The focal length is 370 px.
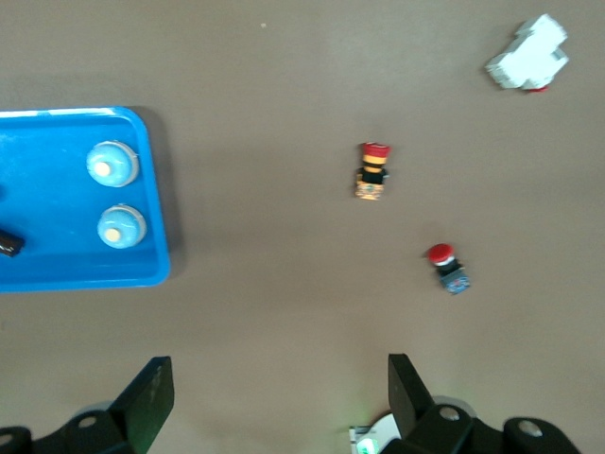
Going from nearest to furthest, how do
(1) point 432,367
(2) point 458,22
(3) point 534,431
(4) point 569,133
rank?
(3) point 534,431 < (2) point 458,22 < (4) point 569,133 < (1) point 432,367

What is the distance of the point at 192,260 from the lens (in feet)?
1.903

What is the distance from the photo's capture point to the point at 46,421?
68.7 cm

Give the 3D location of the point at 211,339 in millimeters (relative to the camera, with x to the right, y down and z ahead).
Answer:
(-161, 191, 629)

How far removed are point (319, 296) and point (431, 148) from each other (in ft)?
0.943

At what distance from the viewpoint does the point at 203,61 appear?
1.590 feet

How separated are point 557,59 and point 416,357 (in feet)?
1.641

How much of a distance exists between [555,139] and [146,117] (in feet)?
1.924

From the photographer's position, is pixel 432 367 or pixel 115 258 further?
pixel 432 367

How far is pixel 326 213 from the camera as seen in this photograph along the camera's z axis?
0.558 m

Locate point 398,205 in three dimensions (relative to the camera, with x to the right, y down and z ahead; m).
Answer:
(0.142, -0.035, 0.556)

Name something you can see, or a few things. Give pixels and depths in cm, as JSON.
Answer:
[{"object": "tray", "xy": [57, 256], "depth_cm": 57.1}]

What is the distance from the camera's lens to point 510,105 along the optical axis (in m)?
0.510

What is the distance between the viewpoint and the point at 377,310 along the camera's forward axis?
0.616 m

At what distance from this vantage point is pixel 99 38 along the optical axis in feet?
1.552

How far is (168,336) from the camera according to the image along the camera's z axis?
626mm

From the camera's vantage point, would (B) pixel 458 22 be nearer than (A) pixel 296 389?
Yes

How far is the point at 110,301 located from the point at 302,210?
35.5cm
